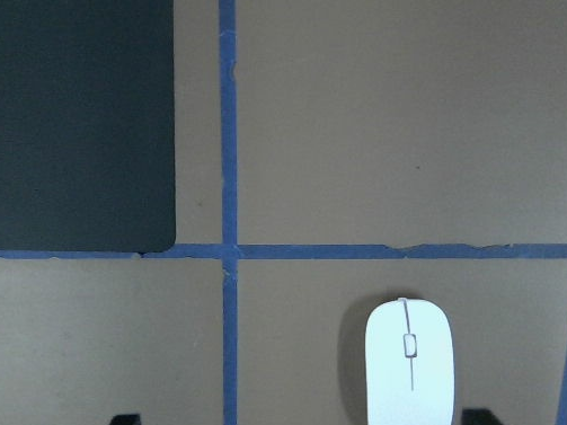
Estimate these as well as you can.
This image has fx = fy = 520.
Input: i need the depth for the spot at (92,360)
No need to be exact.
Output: Close to 35 cm.
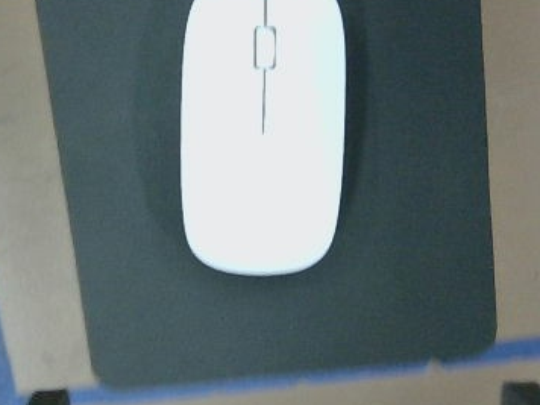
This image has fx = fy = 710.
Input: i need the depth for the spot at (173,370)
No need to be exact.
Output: Close to 29 cm.
